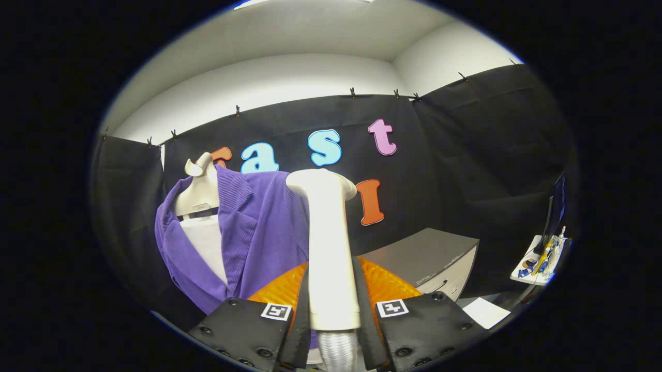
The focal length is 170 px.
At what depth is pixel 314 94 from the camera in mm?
1476

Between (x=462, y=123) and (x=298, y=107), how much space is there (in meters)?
1.38

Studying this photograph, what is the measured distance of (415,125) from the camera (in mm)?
1378

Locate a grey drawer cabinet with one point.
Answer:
[434,258]

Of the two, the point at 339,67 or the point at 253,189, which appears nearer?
the point at 253,189

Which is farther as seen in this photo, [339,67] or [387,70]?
[387,70]

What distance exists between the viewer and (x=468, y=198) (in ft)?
3.62

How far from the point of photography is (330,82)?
1.71 metres

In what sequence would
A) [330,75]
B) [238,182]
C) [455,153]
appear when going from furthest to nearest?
[330,75] > [455,153] > [238,182]

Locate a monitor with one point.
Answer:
(556, 212)

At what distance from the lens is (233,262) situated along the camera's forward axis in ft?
0.96

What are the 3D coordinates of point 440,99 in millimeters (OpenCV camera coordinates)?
(988, -1006, 1120)

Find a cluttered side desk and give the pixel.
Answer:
(538, 263)

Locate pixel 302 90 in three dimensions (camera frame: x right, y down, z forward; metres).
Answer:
(-0.366, -1.288, 1.516)

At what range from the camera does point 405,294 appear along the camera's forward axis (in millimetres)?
77

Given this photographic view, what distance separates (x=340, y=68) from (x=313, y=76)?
20.40 inches

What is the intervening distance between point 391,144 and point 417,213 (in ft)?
2.28

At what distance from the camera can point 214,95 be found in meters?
1.33

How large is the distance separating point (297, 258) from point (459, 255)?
0.60 m

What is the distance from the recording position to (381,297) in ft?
0.26
